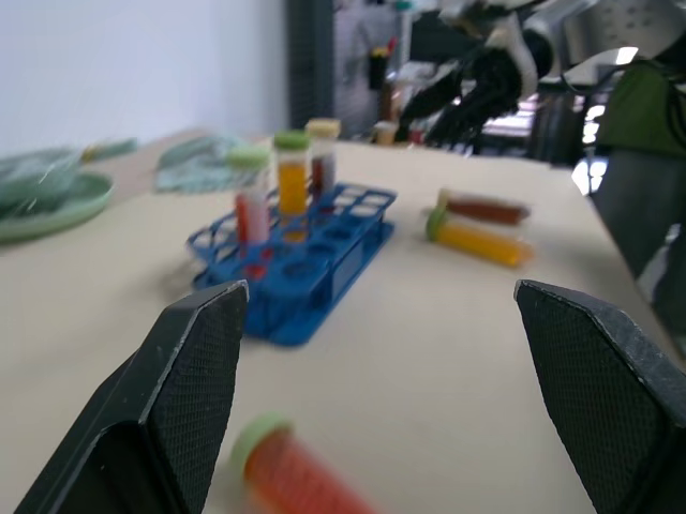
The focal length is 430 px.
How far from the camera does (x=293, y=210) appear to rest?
40.7 centimetres

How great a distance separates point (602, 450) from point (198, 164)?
65.5 centimetres

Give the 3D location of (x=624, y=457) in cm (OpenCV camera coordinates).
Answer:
(4.3, 3.0, 6.3)

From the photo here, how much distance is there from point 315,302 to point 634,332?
0.917 ft

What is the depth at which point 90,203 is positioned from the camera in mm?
486

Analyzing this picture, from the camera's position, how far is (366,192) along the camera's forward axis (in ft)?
1.54

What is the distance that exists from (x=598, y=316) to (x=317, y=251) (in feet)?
0.95

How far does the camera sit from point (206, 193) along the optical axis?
1.946 ft

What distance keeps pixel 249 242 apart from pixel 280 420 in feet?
0.57

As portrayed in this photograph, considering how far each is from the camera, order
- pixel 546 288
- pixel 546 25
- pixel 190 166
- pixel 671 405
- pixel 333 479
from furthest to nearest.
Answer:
1. pixel 190 166
2. pixel 546 25
3. pixel 333 479
4. pixel 546 288
5. pixel 671 405

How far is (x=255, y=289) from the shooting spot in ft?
0.97

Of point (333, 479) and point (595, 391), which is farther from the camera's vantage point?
point (333, 479)

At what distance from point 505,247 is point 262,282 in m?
0.25

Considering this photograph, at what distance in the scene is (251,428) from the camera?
8.09 inches

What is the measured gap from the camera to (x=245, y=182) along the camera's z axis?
12.78 inches

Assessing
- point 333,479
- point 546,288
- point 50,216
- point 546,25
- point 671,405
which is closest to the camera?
point 671,405

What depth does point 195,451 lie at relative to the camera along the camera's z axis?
2.72 inches

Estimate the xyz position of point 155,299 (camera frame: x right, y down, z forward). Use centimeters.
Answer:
(-15.7, 3.4, 35.2)

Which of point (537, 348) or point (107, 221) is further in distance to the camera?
point (107, 221)

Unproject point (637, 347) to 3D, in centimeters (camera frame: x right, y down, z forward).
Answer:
(4.6, 1.4, 6.5)

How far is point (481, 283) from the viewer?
0.39 metres

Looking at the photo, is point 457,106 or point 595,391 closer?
point 595,391

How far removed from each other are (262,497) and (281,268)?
0.16 m
